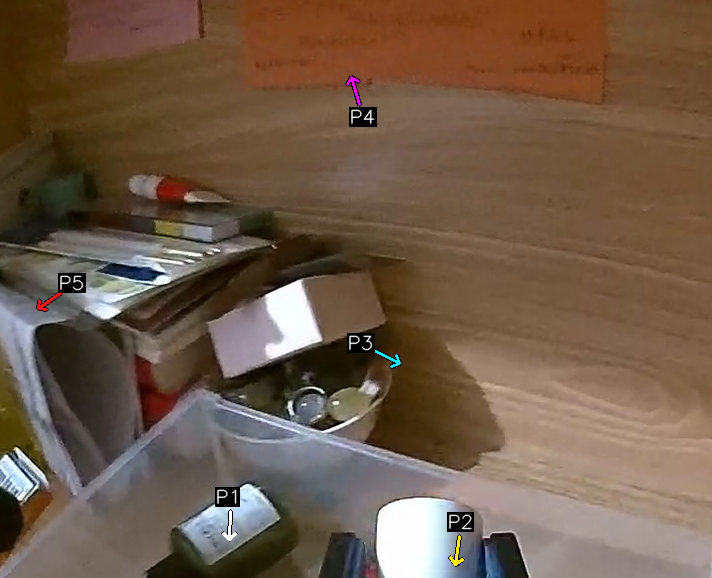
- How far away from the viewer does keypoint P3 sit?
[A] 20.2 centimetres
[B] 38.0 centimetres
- [B] 38.0 centimetres
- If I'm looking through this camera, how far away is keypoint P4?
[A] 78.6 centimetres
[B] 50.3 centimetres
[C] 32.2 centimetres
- [C] 32.2 centimetres
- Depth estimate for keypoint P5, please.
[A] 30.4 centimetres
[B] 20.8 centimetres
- [A] 30.4 centimetres
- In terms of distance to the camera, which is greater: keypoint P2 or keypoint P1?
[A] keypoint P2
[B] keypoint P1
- [B] keypoint P1
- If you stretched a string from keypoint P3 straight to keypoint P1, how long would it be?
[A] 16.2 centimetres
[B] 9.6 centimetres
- [A] 16.2 centimetres
